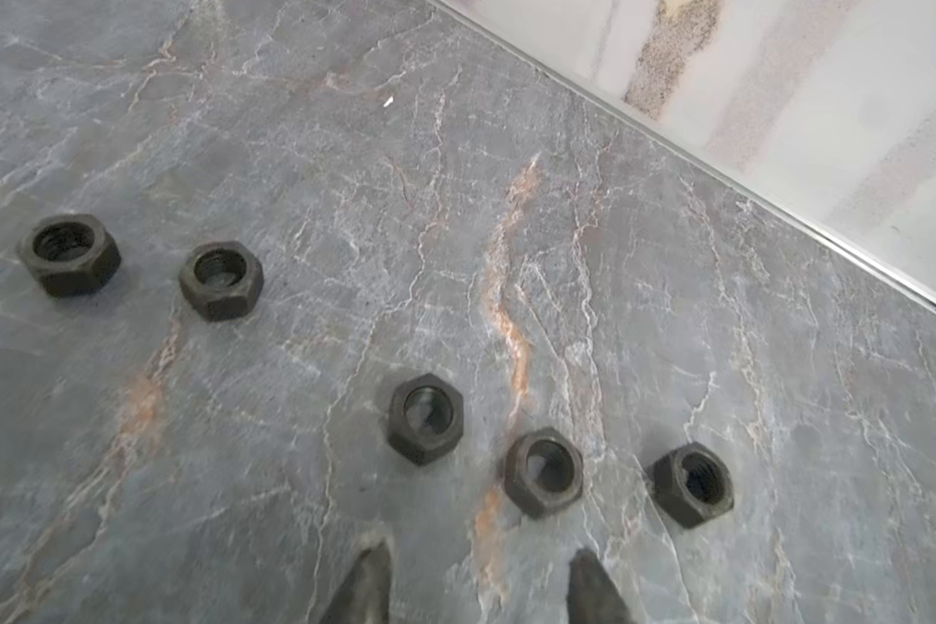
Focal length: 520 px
The distance between the lens and the black hex nut at (541, 464) is 6.2 in.
The lateral move that lines the hand up with the black hex nut at (541, 464) is 0.8 in right.
